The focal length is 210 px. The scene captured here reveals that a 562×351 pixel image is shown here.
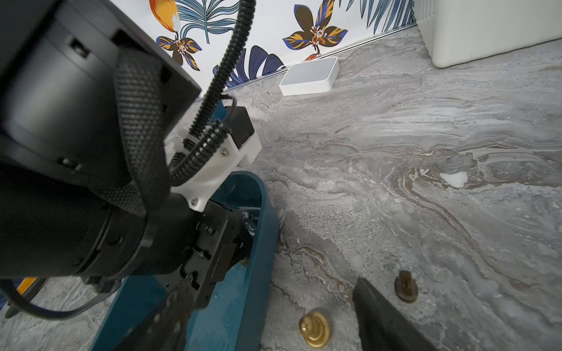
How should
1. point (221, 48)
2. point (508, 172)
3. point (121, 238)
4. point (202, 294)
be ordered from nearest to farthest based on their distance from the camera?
point (121, 238) < point (202, 294) < point (508, 172) < point (221, 48)

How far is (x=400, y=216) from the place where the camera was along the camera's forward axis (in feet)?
0.72

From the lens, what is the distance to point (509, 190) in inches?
7.73

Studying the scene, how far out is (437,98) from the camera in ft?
0.93

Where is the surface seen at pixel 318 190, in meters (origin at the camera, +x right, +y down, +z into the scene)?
(0.049, 0.018, 0.275)

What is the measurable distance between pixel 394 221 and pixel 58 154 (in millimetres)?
252

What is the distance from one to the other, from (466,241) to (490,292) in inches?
1.44

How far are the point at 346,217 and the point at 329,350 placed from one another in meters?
0.12

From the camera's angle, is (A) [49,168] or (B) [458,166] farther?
(B) [458,166]

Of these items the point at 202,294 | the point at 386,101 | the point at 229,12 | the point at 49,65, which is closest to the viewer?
the point at 49,65

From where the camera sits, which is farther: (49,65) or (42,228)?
(42,228)

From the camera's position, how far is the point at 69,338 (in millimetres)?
300

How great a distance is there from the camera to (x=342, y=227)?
9.31 inches

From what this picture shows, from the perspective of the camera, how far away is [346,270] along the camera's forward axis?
0.21m

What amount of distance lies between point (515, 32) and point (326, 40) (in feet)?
1.01

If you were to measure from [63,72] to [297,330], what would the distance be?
9.20 inches

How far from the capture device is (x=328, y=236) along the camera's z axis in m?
0.24

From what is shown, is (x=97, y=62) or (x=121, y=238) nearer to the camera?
(x=97, y=62)

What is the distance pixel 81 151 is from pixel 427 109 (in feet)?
1.14

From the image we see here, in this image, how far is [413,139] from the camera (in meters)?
0.26

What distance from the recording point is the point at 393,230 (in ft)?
0.70

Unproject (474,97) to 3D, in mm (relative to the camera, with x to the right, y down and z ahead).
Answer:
(238, -90, 262)

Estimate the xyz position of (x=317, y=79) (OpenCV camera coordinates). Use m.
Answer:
(0.066, -0.164, 0.381)
